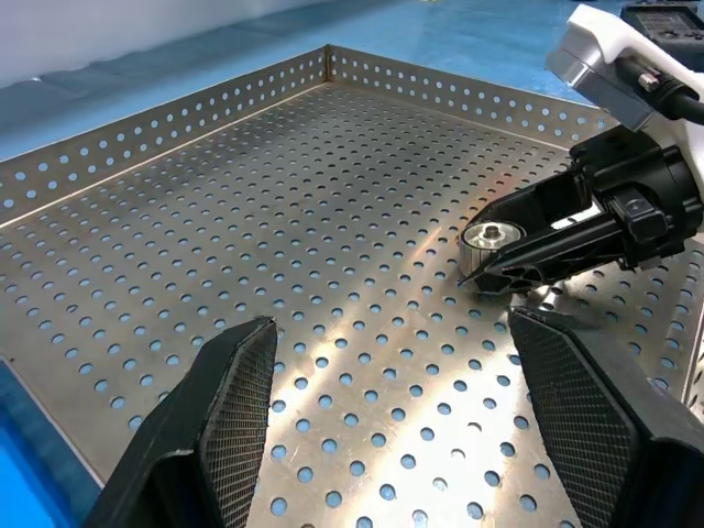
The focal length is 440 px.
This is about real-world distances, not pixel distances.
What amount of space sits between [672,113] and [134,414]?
0.848 ft

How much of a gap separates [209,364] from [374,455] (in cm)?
13.1

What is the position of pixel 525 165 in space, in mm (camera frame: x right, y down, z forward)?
(149, -88, 370)

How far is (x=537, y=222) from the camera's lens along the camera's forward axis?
0.854ft

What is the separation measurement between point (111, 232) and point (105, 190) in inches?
2.52

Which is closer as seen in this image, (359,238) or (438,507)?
(438,507)

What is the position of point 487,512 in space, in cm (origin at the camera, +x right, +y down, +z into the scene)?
(5.4, 9.7, 17.1)

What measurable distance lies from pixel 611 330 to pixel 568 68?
5.48 inches

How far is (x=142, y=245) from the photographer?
286 millimetres

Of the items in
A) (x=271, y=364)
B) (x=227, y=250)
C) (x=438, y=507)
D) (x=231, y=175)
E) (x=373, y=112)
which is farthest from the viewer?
(x=373, y=112)

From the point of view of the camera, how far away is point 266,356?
98mm

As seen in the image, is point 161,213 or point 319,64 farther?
point 319,64

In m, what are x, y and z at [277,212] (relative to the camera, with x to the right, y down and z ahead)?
(-0.054, -0.040, 0.316)

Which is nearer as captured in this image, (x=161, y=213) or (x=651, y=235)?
(x=651, y=235)

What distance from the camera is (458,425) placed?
197mm

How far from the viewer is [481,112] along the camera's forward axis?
0.426 m

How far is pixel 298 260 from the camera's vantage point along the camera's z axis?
0.908 feet

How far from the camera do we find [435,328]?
0.235 metres

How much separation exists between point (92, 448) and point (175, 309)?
0.081m

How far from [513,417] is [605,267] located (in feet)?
0.432

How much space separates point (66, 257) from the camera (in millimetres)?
276

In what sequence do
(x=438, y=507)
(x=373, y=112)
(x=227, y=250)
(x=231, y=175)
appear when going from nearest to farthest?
1. (x=438, y=507)
2. (x=227, y=250)
3. (x=231, y=175)
4. (x=373, y=112)

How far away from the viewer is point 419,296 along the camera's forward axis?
253mm
